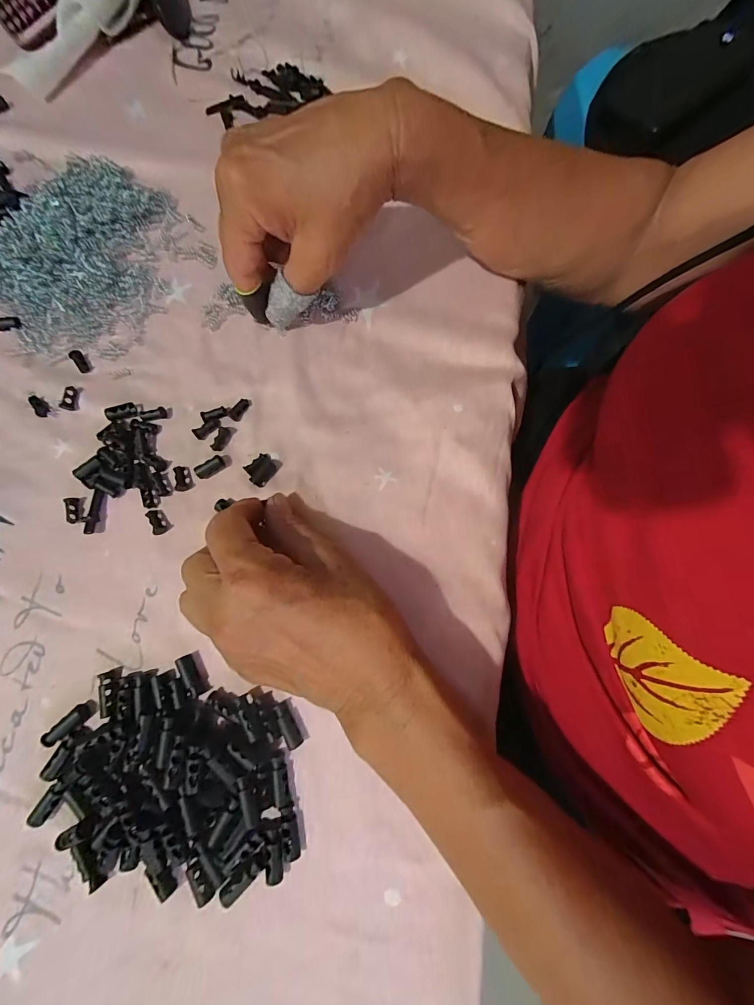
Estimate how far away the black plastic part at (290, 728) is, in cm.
21.1
